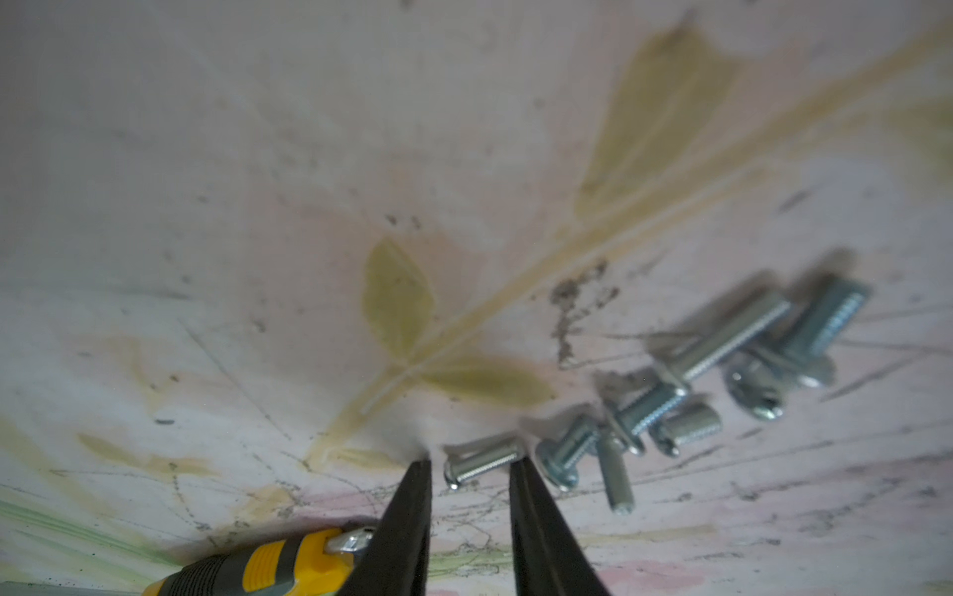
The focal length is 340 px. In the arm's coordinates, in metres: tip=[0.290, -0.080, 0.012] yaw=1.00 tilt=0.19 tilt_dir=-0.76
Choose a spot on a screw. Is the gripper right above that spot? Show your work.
Screw: at (508, 452)
Where the gripper would land: (471, 479)
Offset right in the image ≈ 0.009 m
Offset up in the image ≈ 0.012 m
Image right, in the arm's axes = (cos(yaw), sin(yaw)) = (cos(1.00), sin(1.00)) = (0.540, 0.841)
Image up, in the arm's axes = (-sin(yaw), cos(yaw)) = (-0.841, 0.540)
Move = offset right · image right + offset up · image up = 0.009 · (0.540, 0.841) + 0.012 · (-0.841, 0.540) = (-0.005, 0.014) m
Goal = tip + move = (0.290, -0.080) + (-0.005, 0.014) = (0.285, -0.066) m
Distance to move = √((-0.005)² + 0.014²) = 0.015 m
Lined up (within 0.02 m)? 0.015 < 0.02, so yes
